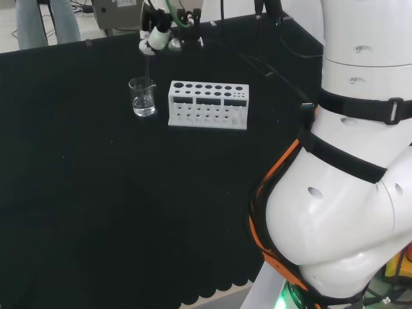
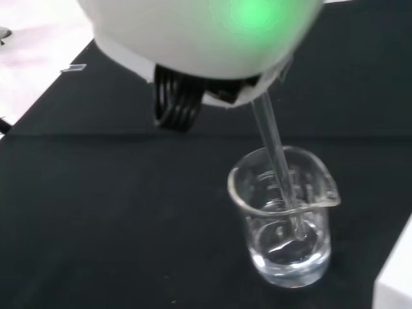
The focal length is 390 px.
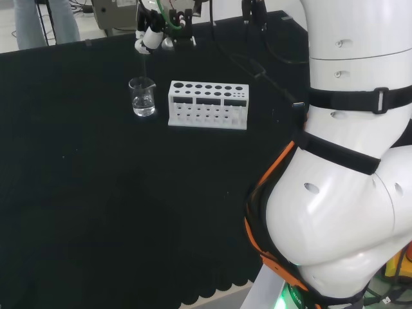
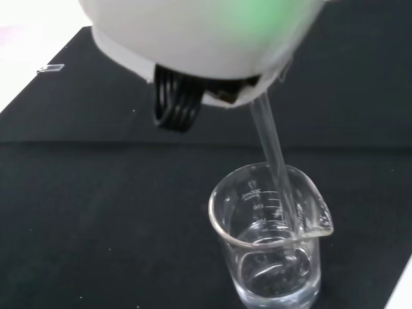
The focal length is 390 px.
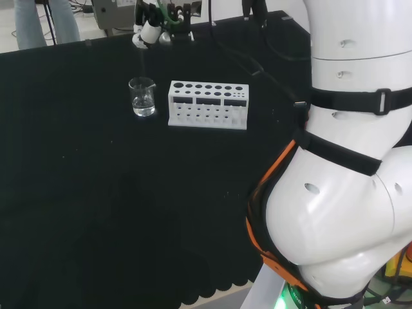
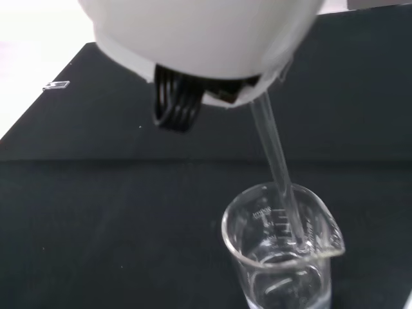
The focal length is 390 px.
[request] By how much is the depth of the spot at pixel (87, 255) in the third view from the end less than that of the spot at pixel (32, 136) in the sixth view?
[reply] 20.6 cm.
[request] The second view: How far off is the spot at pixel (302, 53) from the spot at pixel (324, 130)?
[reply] 17.3 cm.
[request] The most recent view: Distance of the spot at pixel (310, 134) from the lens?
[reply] 44.1 cm.
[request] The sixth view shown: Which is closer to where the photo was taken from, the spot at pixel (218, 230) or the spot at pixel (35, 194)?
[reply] The spot at pixel (218, 230).
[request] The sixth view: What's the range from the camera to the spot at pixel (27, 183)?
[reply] 49.3 cm.
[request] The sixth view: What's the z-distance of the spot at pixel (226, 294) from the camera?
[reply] 32.5 cm.
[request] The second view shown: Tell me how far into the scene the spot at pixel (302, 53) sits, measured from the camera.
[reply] 56.8 cm.
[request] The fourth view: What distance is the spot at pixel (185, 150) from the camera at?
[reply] 44.0 cm.
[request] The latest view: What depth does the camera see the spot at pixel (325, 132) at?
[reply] 43.9 cm.
